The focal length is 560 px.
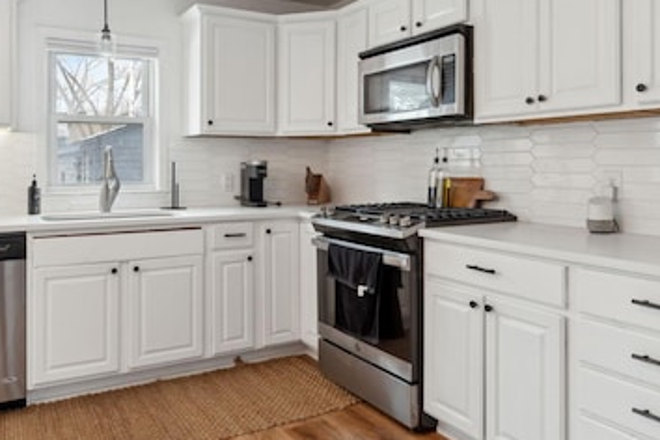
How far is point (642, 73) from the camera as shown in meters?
2.11

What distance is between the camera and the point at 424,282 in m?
2.68

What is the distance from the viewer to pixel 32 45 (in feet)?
10.6

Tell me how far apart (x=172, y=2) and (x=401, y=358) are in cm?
275

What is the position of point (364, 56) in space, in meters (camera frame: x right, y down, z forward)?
(0.20, -1.00, 3.37)

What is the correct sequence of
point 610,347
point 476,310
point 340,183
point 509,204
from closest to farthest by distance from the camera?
point 610,347
point 476,310
point 509,204
point 340,183

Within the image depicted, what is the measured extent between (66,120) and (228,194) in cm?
122

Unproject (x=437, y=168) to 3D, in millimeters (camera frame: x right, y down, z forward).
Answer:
(631, -319, 3438)

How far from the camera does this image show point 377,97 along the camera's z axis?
10.8ft

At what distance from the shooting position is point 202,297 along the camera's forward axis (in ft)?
10.9

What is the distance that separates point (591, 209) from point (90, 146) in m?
2.93

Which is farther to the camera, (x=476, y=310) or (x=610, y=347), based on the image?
(x=476, y=310)

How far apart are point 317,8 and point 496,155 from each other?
7.02 ft

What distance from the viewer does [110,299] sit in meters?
3.01

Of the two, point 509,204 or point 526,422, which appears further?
point 509,204

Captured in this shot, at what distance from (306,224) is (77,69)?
1820mm

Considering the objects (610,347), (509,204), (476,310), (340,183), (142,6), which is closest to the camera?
(610,347)

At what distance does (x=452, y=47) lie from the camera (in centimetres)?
275

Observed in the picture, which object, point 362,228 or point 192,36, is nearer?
point 362,228

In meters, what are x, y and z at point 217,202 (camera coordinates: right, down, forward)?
(-0.82, -0.13, 3.99)

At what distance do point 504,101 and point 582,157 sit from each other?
17.4 inches

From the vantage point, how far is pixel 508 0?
2557mm

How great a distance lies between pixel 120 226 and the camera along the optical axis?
2985mm
